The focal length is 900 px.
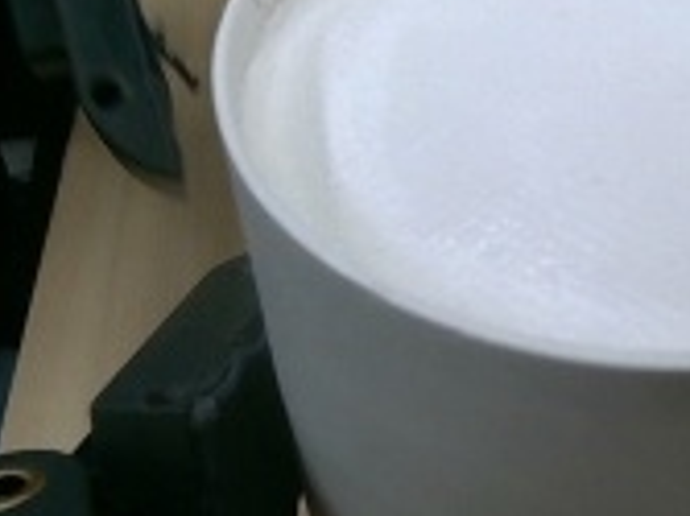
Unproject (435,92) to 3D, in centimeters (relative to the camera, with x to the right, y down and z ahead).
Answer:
(0.6, -1.1, 6.2)

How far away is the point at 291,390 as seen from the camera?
0.226 feet

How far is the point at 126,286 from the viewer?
30.6 cm

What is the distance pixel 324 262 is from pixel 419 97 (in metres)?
0.017

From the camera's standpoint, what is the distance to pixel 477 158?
5.8 cm

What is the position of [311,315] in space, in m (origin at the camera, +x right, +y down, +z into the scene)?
(-0.002, 0.004, 0.056)

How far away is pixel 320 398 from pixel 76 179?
0.314 m

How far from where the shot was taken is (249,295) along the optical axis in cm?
8.6

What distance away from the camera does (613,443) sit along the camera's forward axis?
0.048 metres

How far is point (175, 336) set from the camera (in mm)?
81

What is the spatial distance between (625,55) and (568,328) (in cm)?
2.3

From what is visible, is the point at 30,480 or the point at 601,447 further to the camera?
the point at 30,480

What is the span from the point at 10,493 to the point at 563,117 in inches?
1.94

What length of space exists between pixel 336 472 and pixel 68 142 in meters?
0.345

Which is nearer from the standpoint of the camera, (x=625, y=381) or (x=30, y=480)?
(x=625, y=381)

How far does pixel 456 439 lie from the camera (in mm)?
53

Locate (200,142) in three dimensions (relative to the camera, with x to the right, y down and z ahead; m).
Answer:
(-0.051, -0.043, 0.348)

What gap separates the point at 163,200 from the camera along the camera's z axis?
33.2cm

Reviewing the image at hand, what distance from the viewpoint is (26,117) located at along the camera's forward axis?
413 mm
